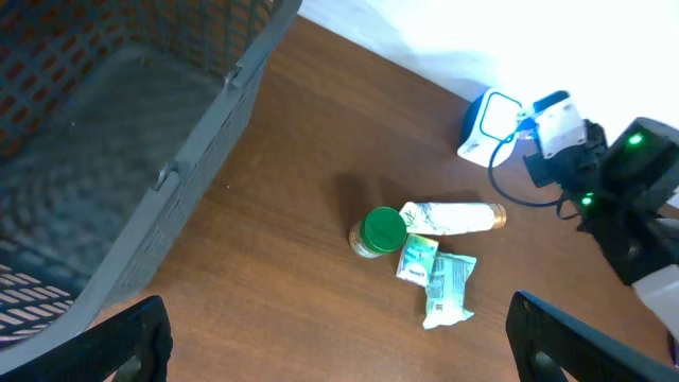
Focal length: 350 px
Of the white barcode scanner at (489,125) and the jar at (378,233), the camera is closer to the jar.
The jar at (378,233) measures 2.3 in across.
The length of the jar at (378,233) is about 3.6 in.
